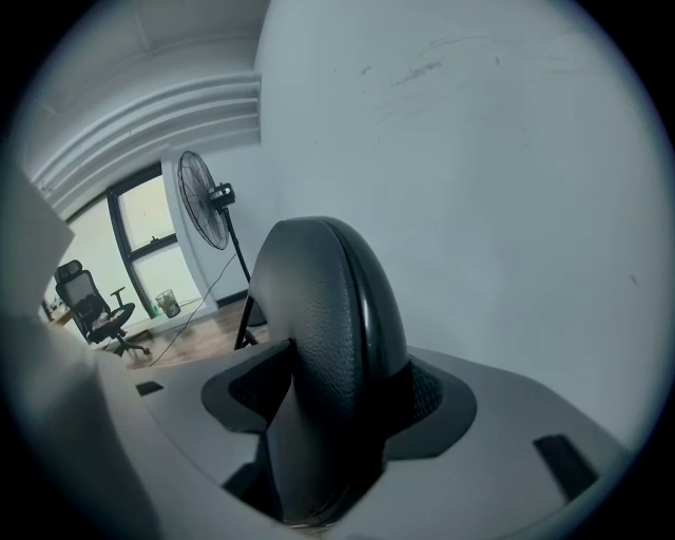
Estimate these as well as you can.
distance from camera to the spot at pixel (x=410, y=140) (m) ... 0.206
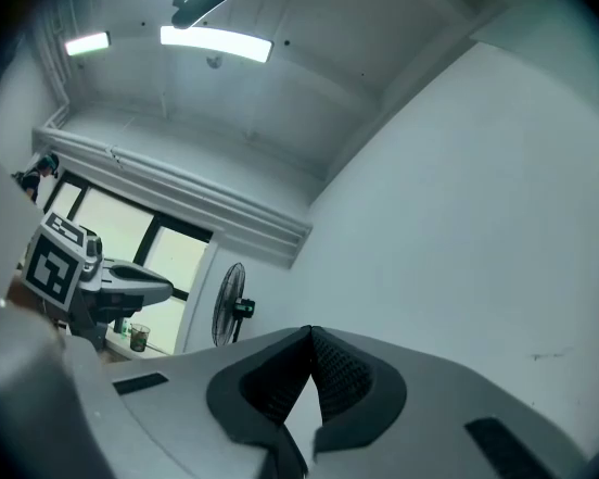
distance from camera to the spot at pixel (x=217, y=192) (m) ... 1.586
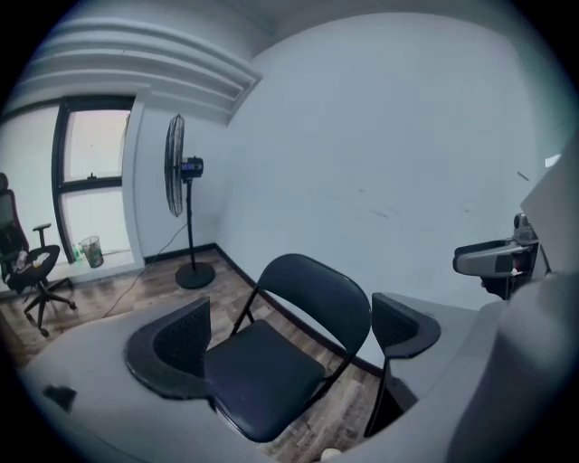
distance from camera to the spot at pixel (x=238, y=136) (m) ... 1.144
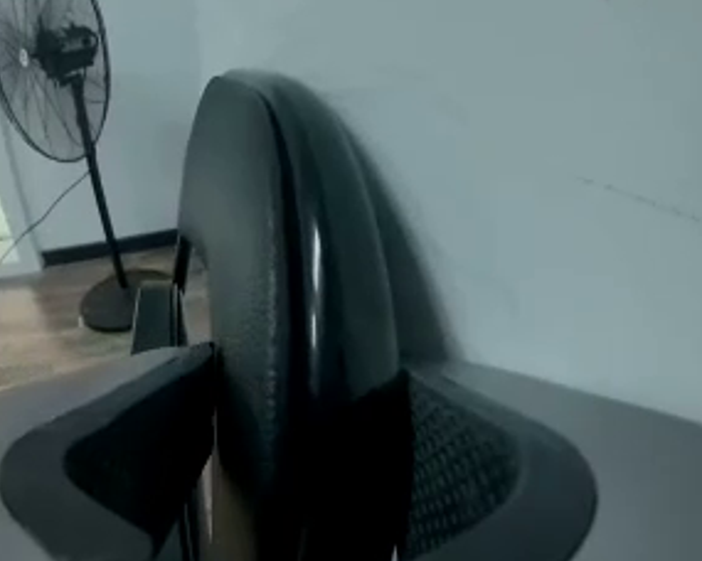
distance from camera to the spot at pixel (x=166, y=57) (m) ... 1.297
